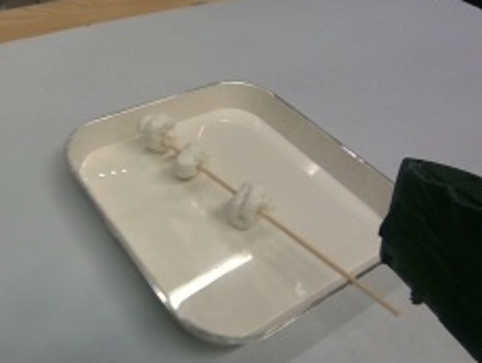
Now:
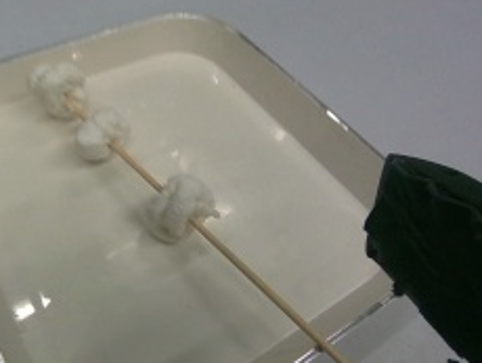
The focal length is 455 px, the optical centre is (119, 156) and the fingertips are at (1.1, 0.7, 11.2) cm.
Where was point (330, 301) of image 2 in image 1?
[356, 262]
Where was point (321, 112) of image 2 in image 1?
[338, 147]
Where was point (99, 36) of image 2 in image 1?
[177, 96]
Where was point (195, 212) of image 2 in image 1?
[262, 206]
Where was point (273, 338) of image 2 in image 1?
[320, 285]
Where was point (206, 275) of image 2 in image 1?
[271, 248]
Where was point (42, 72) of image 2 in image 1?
[149, 119]
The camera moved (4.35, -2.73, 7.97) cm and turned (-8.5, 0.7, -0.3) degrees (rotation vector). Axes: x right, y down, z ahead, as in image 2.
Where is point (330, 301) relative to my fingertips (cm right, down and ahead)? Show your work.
Match in image 1: (356, 262)
Lens distortion: small
With the camera's turn undone = (356, 262) rotated by (8.5, -0.7, 0.3) degrees = (343, 193)
Shift in y = 193 - 301 = -108 px
Pixels from centre = 193 - 156 = 37 px
Depth = (focal length * move down - pixels from centre * move ahead) / shift = (455 * (-2.73) - 37 * 7.97) / (-108) = (-1242.15 - 294.89) / (-108) = -1537.04 / (-108) = 14.2 cm
Right of the camera = (x - centre x) * depth / focal length = (330 - 119) * 14.2 / 455 = 6.6 cm
Down from the camera = (y - centre y) * depth / focal length = (301 - 156) * 14.2 / 455 = 4.5 cm
From the fingertips = (right, down, depth) - fingertips = (6.6, 4.5, 14.2) - (1.1, 0.7, 11.2) = (5.5, 3.8, 3.0) cm
Between the fingers? no
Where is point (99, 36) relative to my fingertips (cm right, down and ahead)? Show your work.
Match in image 1: (177, 96)
Lens distortion: small
With the camera's turn undone = (177, 96) rotated by (8.5, -0.7, 0.3) degrees = (174, 26)
Shift in x = 174 - 99 = 75 px
Pixels from centre = 174 - 119 = 55 px
Depth = (focal length * move right - pixels from centre * move ahead) / shift = (455 * 4.35 - 55 * 7.97) / 75 = (1979.25 - 438.35) / 75 = 1540.9 / 75 = 20.5 cm
Right of the camera = (x - centre x) * depth / focal length = (99 - 119) * 20.5 / 455 = -0.9 cm
Down from the camera = (y - centre y) * depth / focal length = (36 - 156) * 20.5 / 455 = -5.4 cm
From the fingertips = (right, down, depth) - fingertips = (-0.9, -5.4, 20.5) - (1.1, 0.7, 11.2) = (-2.0, -6.1, 9.3) cm
Between the fingers? no
